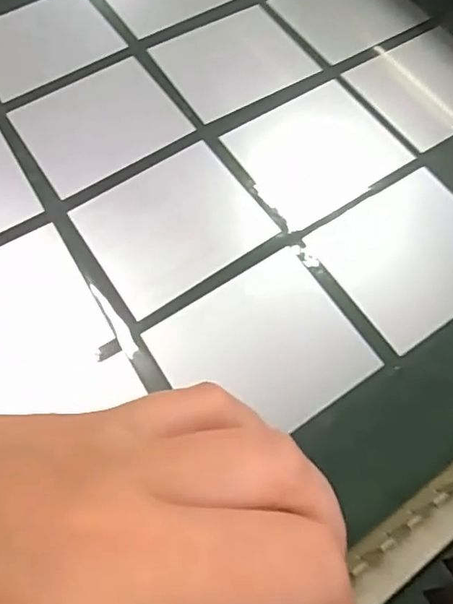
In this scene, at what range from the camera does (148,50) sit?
36.1 centimetres

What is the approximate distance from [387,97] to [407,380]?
0.206 metres

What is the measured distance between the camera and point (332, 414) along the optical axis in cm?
29.2

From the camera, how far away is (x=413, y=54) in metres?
0.386

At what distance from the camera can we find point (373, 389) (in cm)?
29.9

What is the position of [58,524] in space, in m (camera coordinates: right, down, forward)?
(-0.034, 0.043, 0.114)

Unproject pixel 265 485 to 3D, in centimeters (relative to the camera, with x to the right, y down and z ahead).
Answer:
(0.8, 3.9, 13.1)

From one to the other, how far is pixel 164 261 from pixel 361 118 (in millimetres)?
171

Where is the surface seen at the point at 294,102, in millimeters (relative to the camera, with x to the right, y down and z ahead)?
(46, -138, 355)

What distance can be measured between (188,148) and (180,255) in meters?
0.073

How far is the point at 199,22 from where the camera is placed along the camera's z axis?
1.233 feet

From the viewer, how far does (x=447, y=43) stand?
0.392 metres

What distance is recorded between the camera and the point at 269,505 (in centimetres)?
13.0

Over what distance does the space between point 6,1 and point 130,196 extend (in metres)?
0.204

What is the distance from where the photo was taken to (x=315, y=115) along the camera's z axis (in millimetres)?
355

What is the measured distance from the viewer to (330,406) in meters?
0.292

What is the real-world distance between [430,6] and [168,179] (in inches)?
10.58

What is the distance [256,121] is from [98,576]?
29.5 cm
